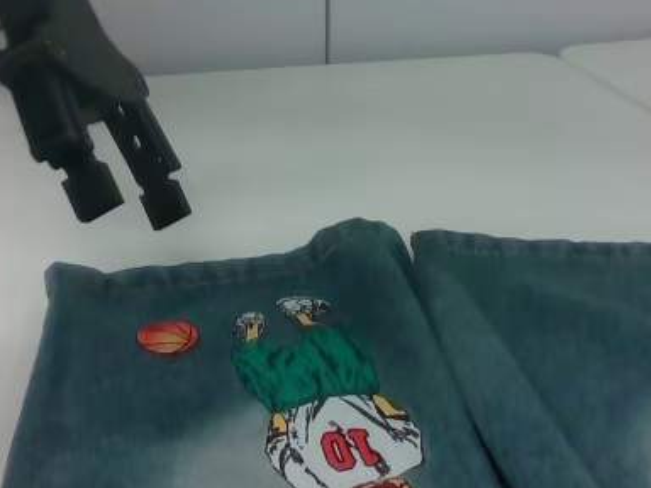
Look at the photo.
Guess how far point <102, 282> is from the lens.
50.5 cm
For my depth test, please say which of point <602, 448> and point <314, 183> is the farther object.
point <314, 183>
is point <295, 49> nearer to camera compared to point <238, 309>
no
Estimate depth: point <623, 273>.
51.1 cm
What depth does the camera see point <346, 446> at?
40.0 cm
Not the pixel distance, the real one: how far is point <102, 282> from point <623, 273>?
25.7 cm
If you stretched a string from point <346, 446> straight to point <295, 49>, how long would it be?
50.8 cm
